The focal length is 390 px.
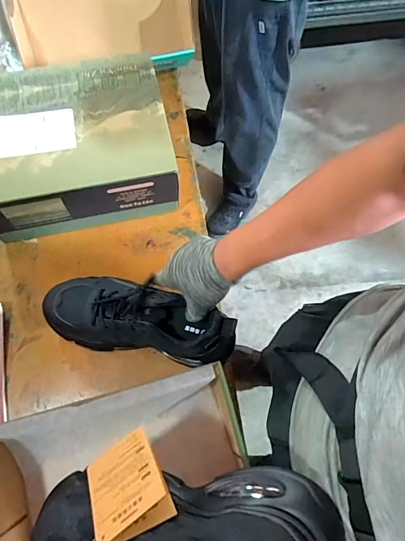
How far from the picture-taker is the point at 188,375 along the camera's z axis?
506mm

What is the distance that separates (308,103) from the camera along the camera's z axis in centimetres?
183.9

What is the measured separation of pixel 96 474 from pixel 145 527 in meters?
0.08

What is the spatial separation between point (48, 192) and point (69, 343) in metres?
0.24

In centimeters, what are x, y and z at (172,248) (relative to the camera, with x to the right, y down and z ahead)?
(-5.6, -3.9, 69.5)

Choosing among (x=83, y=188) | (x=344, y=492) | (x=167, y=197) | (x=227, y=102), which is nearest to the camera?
(x=344, y=492)

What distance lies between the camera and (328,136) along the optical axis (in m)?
1.76

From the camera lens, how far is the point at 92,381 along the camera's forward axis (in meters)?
0.62

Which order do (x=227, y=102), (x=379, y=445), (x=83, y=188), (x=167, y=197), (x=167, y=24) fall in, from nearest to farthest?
(x=379, y=445) → (x=83, y=188) → (x=167, y=197) → (x=167, y=24) → (x=227, y=102)

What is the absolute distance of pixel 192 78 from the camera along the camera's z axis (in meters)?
1.80

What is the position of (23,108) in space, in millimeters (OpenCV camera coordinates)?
(-302, -274, 643)

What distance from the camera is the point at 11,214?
60.5 cm

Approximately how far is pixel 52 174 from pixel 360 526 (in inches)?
22.69

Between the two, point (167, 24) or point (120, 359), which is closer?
point (120, 359)

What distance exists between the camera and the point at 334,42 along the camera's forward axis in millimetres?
1951

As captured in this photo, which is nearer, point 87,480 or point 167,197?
point 87,480

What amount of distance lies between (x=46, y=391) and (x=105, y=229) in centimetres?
29.2

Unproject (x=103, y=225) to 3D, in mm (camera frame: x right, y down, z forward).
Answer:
(-182, -83, 702)

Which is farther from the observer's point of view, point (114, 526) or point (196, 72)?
point (196, 72)

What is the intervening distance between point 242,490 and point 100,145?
524mm

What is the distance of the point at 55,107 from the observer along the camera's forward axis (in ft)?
2.10

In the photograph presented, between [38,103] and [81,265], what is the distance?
0.929 feet

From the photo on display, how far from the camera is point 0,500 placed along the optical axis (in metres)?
0.47
